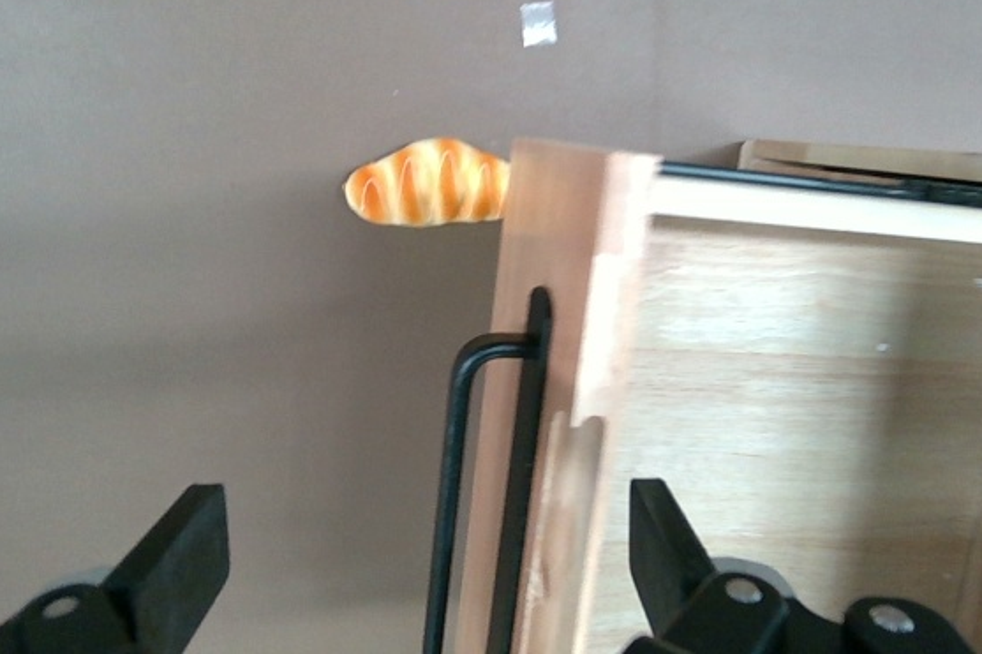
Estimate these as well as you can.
Is the gripper lined up with the handle at (450, 497) to within 1 inch?
A) No B) Yes
-> A
How far forward must the end effector still travel before its fingertips come level with the handle at (450, 497)?
A) 4 inches B) 3 inches C) 6 inches
-> A
Is the gripper lined up with the roll at (424, 185) to within 0.9 inches?
A) Yes B) No
-> B
What forward advance puts the fingertips level with the roll at (424, 185)?
A) 19 inches B) 13 inches
-> B
